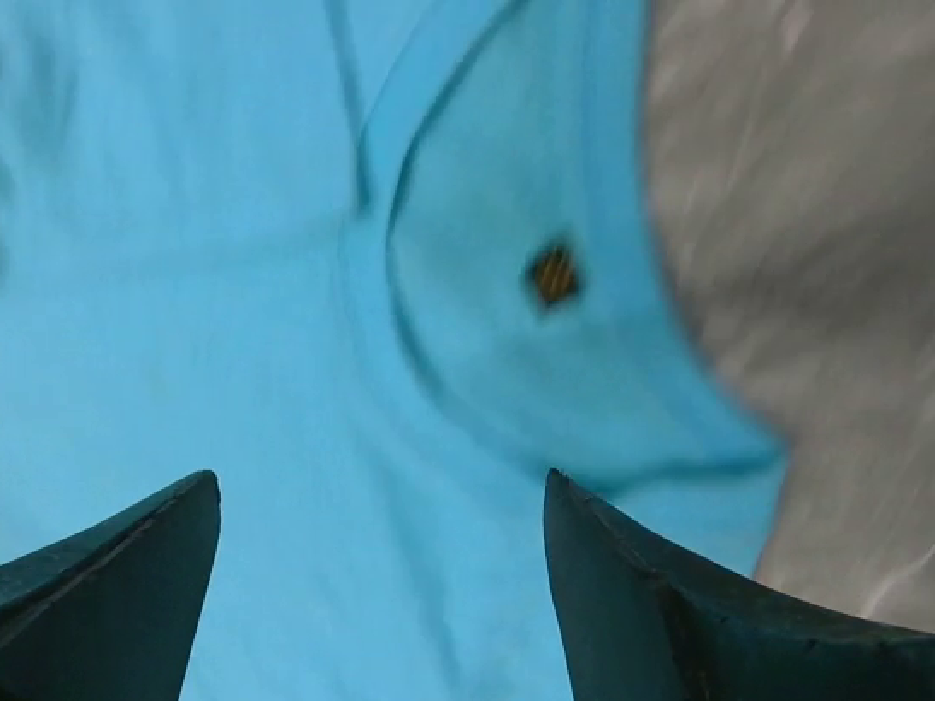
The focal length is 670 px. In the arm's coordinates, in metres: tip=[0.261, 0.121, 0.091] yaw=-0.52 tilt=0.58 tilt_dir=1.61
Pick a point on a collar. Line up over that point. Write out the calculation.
Collar: pixel (407, 188)
Where the gripper would land: (470, 372)
Gap right in the image ≈ -0.021 m
Gap up in the image ≈ 0.057 m
Image right, in the arm's axes = (cos(yaw), sin(yaw)) = (cos(-0.52), sin(-0.52)) = (0.868, -0.497)
Image up, in the arm's axes = (-sin(yaw), cos(yaw)) = (0.497, 0.868)
Move = gap right · image right + gap up · image up = -0.021 · (0.868, -0.497) + 0.057 · (0.497, 0.868) = (0.010, 0.060) m
Target = tip + move = (0.261, 0.121) + (0.010, 0.060) = (0.271, 0.181) m
Distance to move = √(0.010² + 0.060²) = 0.061 m
Lined up before the move (within 0.02 m)? 0.061 ≥ 0.02, so no
